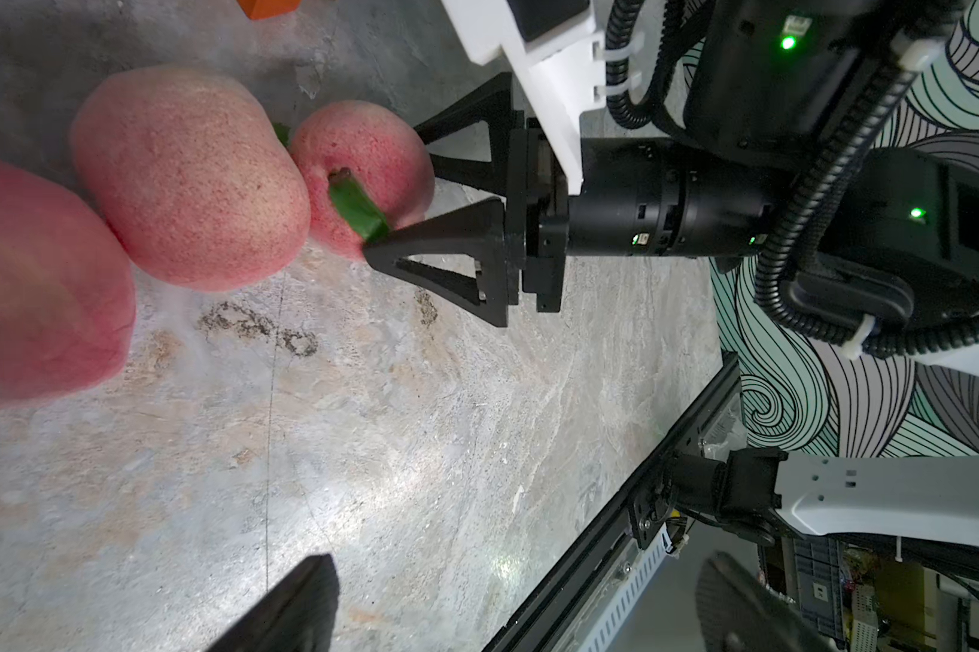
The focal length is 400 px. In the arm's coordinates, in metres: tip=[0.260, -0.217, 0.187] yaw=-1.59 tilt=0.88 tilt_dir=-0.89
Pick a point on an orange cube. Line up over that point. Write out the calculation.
Orange cube: pixel (264, 3)
Spot straight below the gripper: (293, 451)
Error right in the picture ~ -0.024 m
Error up in the picture ~ 0.223 m
Picture right, in the arm's axes = (cos(yaw), sin(yaw)) = (cos(-1.59), sin(-1.59)) = (-0.019, -1.000)
Picture up, in the arm's axes = (-sin(yaw), cos(yaw)) = (1.000, -0.019)
Move = error right * picture right + error up * picture up = -0.024 * (-0.019, -1.000) + 0.223 * (1.000, -0.019) = (0.223, 0.020) m
New position = tip + move = (0.260, -0.217) + (0.223, 0.020) = (0.483, -0.197) m
Distance to move = sqrt(0.223**2 + 0.020**2) = 0.224 m
Already lined up (within 0.02 m)? 0.224 >= 0.02, so no
